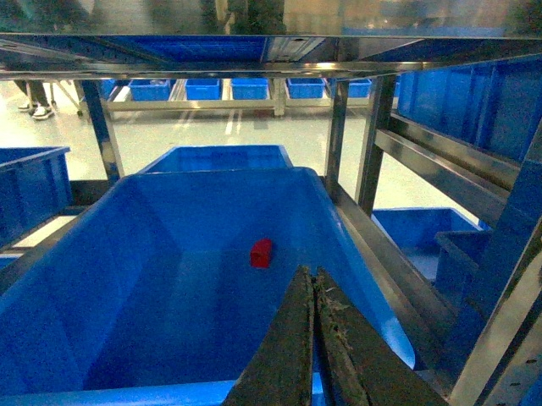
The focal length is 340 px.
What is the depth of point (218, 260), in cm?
63.7
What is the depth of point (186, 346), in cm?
46.2
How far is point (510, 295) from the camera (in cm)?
30.4
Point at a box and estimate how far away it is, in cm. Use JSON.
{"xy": [102, 253], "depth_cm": 46.0}
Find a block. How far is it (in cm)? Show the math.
Pixel: (262, 253)
Edge pixels: (261, 238), (261, 268)
Size in pixels = 268 - 238 = 30 px
Actual size ≈ 5.8 cm
Distance from the camera = focal length · actual size / size in pixels = 340 · 5.8 / 30 = 65.7 cm
